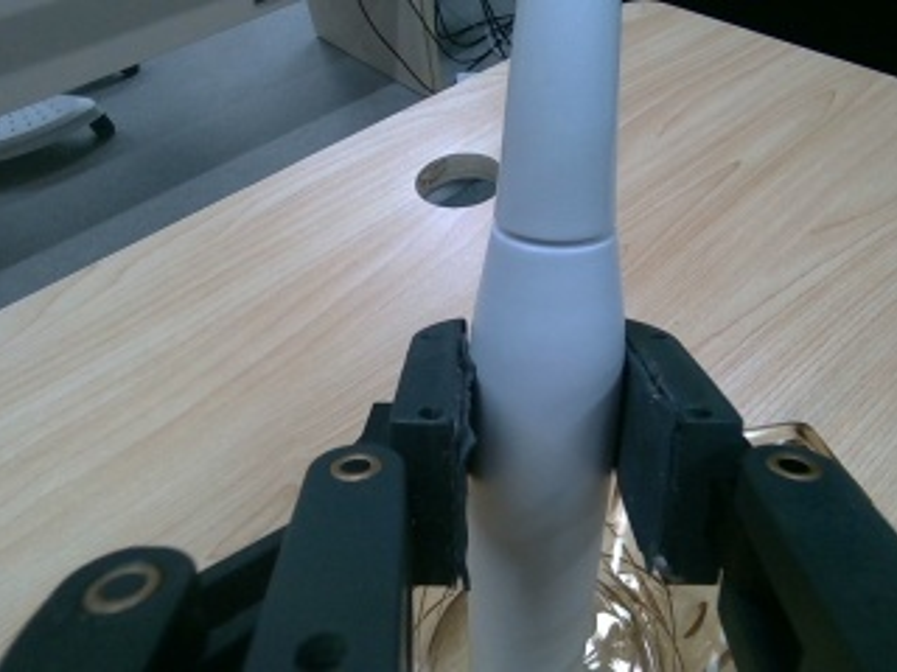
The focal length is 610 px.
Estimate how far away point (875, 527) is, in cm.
6.0
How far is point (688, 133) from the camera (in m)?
0.34
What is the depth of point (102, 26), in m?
1.03
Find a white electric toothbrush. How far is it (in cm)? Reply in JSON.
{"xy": [548, 320], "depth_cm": 8.6}
